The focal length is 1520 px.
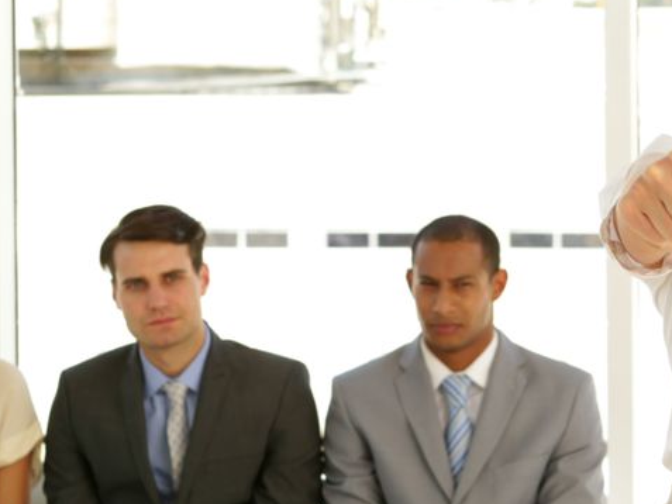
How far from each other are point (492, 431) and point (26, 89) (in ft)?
6.07

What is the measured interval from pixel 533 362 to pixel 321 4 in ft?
4.29

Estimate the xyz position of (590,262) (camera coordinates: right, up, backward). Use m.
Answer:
(0.69, -0.03, -4.08)

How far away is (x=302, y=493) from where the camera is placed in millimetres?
3414

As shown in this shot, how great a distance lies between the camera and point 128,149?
4363mm

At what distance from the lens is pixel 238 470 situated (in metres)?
3.41

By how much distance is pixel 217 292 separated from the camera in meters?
4.33

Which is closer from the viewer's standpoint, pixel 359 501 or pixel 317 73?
pixel 359 501

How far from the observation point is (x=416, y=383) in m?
3.46

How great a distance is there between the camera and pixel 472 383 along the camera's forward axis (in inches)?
136

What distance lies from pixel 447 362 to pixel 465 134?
0.89 m

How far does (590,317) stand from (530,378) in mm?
690

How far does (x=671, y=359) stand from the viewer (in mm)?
1406

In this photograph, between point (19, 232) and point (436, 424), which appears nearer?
point (436, 424)

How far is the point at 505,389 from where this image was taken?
3413 mm

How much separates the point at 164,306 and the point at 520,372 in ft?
2.70

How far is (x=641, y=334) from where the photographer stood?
404 cm

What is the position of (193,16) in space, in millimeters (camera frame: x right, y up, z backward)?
(-402, 669, -4315)

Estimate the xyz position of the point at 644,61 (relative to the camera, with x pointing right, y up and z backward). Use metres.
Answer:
(0.83, 0.52, -4.05)

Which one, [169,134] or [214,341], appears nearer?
[214,341]

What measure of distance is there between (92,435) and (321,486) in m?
0.53
